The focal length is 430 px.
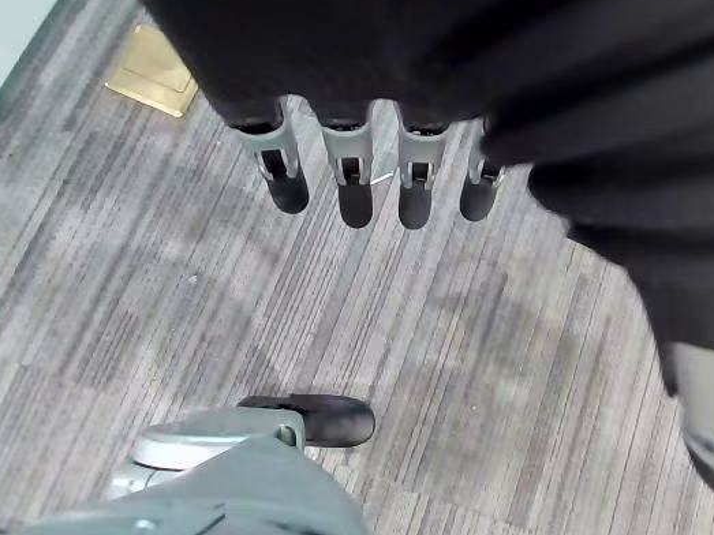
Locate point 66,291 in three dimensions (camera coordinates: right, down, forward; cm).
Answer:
(-39.9, 3.5, 63.0)

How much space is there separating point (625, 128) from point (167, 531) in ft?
0.670

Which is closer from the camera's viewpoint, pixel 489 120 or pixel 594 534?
pixel 489 120

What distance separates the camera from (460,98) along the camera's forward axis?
68 millimetres

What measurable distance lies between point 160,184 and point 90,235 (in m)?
0.118

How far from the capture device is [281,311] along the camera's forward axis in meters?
0.632

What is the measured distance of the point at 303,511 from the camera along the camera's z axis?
0.202m

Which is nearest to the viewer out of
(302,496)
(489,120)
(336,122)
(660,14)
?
(660,14)

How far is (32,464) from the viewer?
1.924 feet

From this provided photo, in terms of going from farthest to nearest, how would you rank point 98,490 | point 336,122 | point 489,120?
point 98,490 → point 336,122 → point 489,120

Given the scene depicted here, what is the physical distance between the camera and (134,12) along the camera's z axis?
27.57 inches

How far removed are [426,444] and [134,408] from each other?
0.409m

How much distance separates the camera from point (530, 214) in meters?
0.671

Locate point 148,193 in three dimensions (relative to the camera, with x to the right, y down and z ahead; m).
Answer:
(-0.297, -0.105, 0.654)

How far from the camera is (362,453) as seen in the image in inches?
23.20

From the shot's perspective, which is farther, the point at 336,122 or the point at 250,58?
the point at 336,122

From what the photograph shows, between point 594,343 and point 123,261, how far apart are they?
711 mm

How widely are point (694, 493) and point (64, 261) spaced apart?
0.995 metres

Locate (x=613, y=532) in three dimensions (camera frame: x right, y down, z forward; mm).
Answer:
(383, 396, 584)

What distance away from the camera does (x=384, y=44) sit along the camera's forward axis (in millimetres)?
69

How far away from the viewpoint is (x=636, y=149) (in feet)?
0.210

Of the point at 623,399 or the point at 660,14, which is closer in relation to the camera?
the point at 660,14
